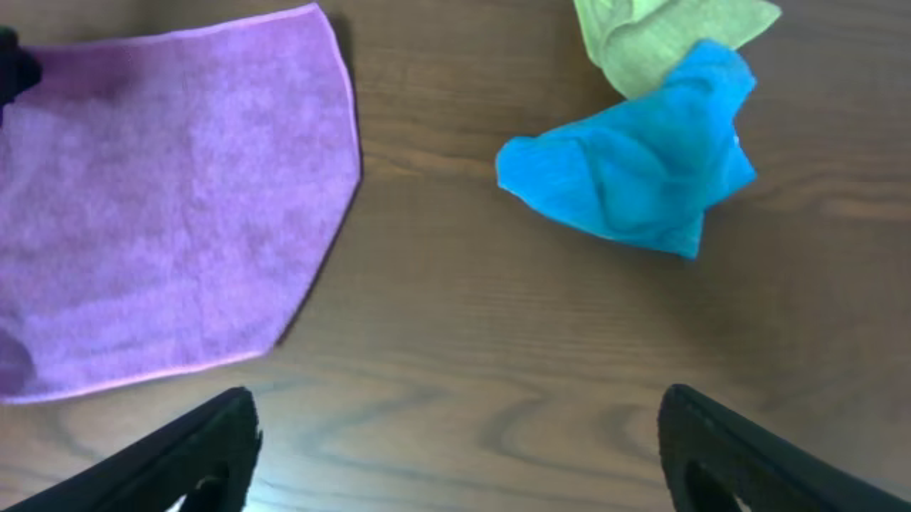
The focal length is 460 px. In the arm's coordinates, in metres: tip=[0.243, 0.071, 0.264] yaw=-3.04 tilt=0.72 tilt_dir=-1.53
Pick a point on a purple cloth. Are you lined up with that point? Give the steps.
Purple cloth: at (181, 155)
Spot straight below the gripper: (433, 400)
Gap right in the picture ≈ -0.222 m
Gap up in the picture ≈ 0.200 m
Picture right, in the arm's axes = (cos(yaw), sin(yaw)) = (cos(-3.04), sin(-3.04)) = (-0.995, -0.101)
Picture up, in the arm's axes = (-sin(yaw), cos(yaw)) = (0.101, -0.995)
Move = gap right × picture right + gap up × picture up = -0.222 × (-0.995, -0.101) + 0.200 × (0.101, -0.995) = (0.241, -0.177) m
Target = tip + move = (0.243, 0.071) + (0.241, -0.177) = (0.484, -0.106) m
Length of the move = √(0.241² + (-0.177)²) = 0.299 m
Lined up (within 0.02 m)? 0.299 ≥ 0.02, so no
